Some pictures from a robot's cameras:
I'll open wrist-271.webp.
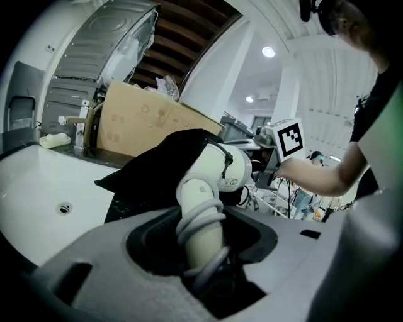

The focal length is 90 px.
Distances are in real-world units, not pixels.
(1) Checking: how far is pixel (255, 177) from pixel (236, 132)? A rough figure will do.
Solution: about 883 mm
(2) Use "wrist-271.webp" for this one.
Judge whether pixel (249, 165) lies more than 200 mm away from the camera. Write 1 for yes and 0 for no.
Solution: 0
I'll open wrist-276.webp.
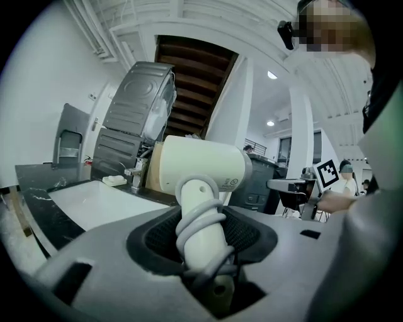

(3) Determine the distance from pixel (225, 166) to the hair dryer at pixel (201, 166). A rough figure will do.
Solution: about 30 mm
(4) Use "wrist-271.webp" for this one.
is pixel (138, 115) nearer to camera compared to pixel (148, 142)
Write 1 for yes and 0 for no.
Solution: 1
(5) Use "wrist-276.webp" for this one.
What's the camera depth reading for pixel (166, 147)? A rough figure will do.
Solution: about 109 mm
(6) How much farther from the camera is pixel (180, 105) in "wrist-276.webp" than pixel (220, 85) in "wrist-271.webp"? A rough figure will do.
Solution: 1189 mm
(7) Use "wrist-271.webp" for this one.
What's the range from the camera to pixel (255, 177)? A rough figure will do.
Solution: about 201 mm
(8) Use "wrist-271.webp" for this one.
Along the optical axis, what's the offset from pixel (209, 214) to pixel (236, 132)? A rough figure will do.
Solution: about 889 mm
